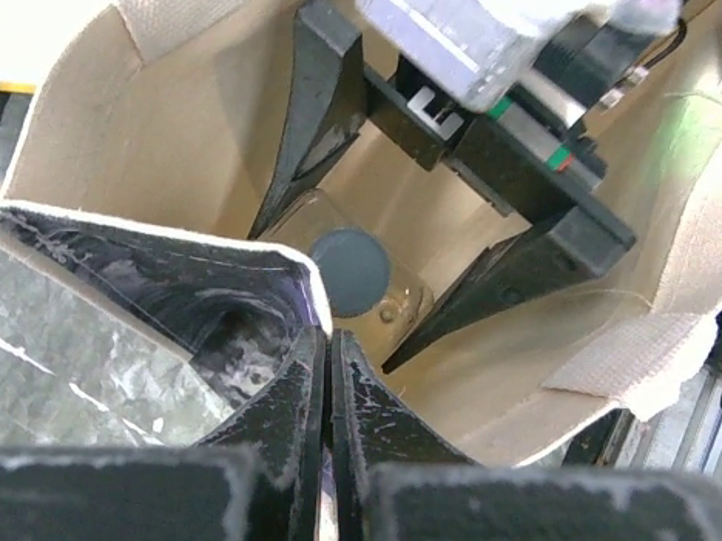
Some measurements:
What's the depth to the spot at (51, 302)? Answer: 39.8 centimetres
Which is more close to camera, the spot at (441, 17) or the spot at (500, 102)? Answer: the spot at (441, 17)
Which is nearest the camera out of the spot at (582, 248) and the spot at (364, 253)? Answer: the spot at (582, 248)
